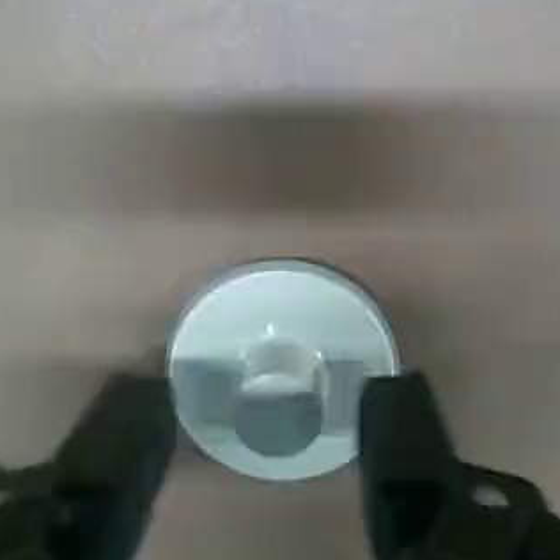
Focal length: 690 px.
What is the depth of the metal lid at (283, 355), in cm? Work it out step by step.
Actual size: about 5.9 cm
Edges: (225, 464), (330, 269)
Size in the image = sqrt((330 - 225)^2 + (464 - 269)^2) = 221 px
Distance from the camera = focal length * actual size / size in the image = 690 * 5.9 / 221 = 18.4 cm
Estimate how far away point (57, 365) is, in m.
0.188
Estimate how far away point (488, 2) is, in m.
0.169
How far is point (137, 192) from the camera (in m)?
0.179
